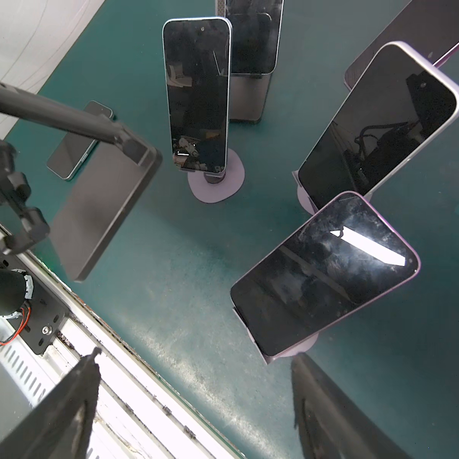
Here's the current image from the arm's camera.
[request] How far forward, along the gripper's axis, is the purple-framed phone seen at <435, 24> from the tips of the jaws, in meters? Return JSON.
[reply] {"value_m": 0.239}
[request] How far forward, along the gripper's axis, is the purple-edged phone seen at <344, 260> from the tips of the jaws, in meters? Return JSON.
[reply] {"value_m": 0.099}
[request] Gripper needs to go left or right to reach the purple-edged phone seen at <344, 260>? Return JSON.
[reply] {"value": "right"}
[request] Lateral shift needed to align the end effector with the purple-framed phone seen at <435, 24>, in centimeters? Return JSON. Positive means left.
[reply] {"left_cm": -23.7}
